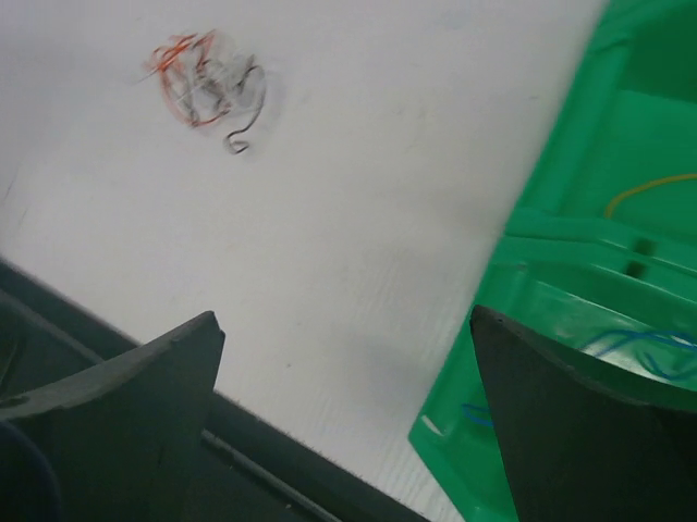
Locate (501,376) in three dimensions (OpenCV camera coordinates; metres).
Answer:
(0.044, 0.032, 0.122)

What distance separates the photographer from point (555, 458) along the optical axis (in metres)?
0.090

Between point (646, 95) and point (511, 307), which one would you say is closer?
point (511, 307)

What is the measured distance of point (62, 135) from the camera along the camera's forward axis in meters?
0.420

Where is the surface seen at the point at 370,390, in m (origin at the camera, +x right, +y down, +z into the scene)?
(0.013, 0.078, 0.266)

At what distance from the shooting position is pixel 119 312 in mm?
352

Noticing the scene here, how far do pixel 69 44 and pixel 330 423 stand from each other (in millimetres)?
472

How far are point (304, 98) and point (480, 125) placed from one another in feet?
0.443

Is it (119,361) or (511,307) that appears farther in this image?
(511,307)

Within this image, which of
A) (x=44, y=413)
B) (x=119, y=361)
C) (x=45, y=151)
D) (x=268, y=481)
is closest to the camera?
(x=44, y=413)

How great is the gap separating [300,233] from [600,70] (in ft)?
0.657

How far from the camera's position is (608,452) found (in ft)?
0.235

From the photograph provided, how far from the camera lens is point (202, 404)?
12.8cm

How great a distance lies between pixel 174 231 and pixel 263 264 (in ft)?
0.301

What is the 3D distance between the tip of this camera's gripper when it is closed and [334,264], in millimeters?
142

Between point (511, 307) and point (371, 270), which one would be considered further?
point (371, 270)

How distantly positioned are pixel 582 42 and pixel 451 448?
24.9cm

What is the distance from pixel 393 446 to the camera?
10.05 inches

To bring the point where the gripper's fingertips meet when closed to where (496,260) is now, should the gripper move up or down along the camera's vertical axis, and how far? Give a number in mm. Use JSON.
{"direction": "up", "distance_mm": 21}

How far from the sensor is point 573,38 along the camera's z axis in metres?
0.260

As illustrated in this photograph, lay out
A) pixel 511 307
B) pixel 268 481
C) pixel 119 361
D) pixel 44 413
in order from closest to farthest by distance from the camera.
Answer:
pixel 44 413 < pixel 119 361 < pixel 511 307 < pixel 268 481

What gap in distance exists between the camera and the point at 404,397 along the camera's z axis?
25.8 centimetres

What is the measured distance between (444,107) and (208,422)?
0.275 metres

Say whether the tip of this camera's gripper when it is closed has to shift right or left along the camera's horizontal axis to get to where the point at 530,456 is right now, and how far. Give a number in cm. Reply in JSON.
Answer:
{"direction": "right", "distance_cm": 4.6}

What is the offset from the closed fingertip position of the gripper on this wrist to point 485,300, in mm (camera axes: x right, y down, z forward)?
(70, 0, 65)

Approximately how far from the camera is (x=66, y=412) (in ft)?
0.224

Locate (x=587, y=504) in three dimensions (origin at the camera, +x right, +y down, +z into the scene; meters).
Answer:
(0.045, 0.045, 0.079)
